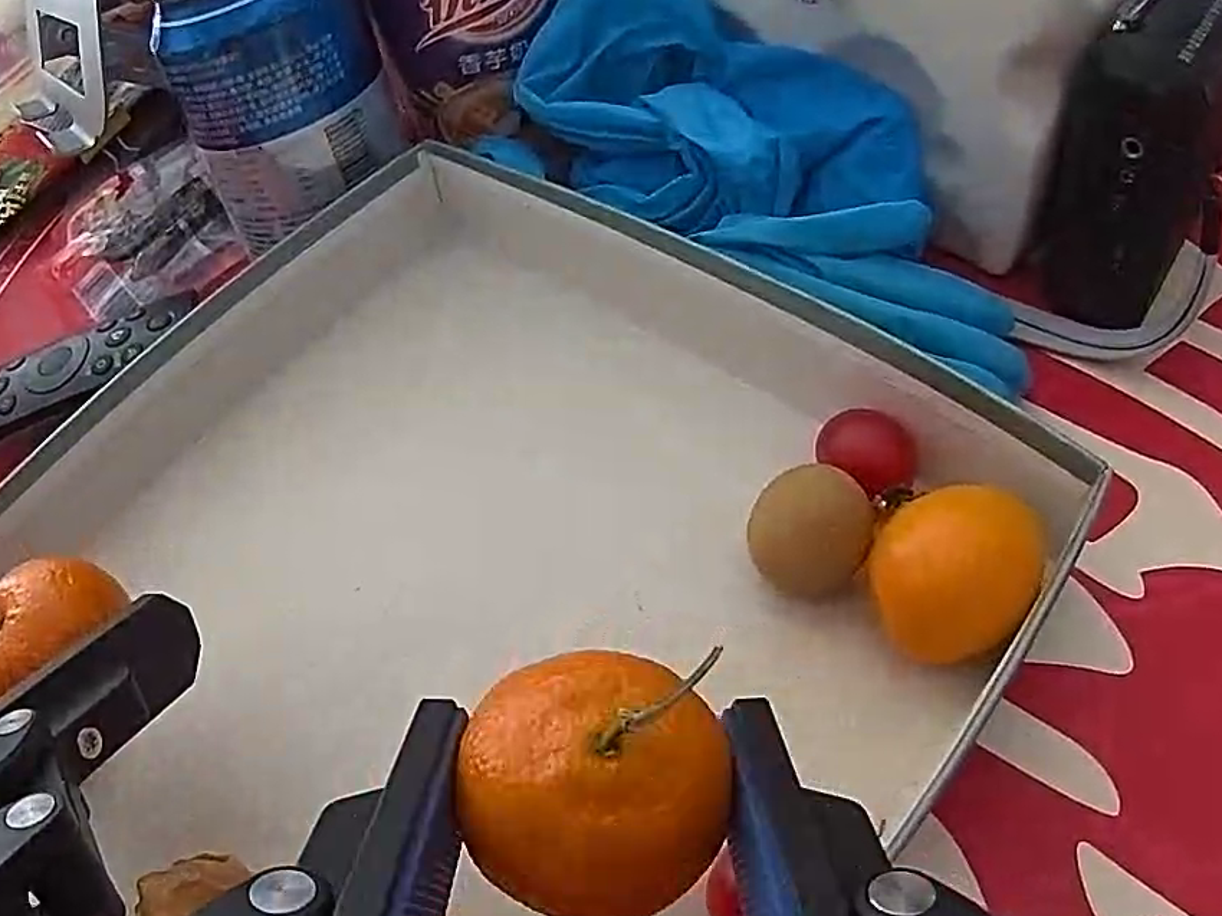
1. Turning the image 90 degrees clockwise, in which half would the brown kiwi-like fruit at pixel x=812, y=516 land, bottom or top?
Bottom.
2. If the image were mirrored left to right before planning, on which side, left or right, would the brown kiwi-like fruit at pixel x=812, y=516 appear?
Left.
